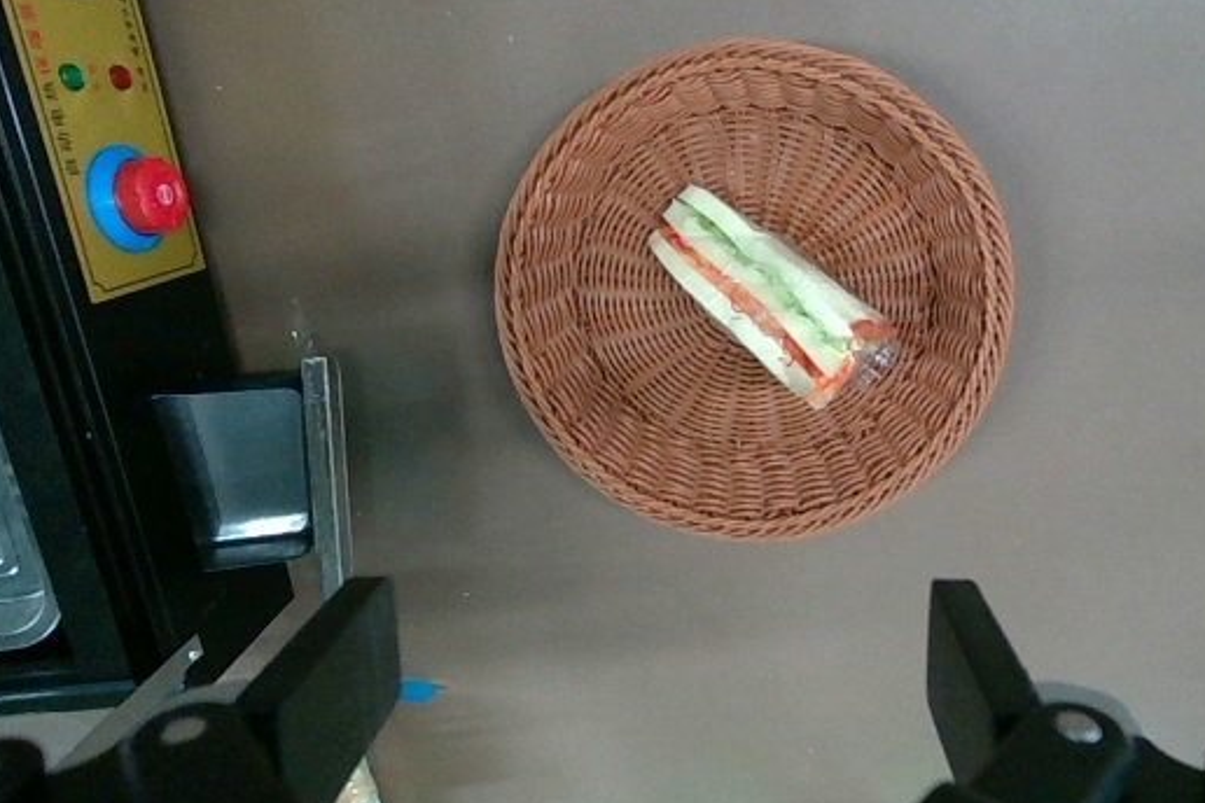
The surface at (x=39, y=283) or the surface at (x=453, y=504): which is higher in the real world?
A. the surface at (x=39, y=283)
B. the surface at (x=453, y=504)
A
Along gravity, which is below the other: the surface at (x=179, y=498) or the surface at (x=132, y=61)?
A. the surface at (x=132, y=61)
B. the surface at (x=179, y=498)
A
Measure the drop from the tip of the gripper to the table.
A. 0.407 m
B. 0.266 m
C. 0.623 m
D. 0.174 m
A
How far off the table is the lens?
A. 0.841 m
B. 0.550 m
B
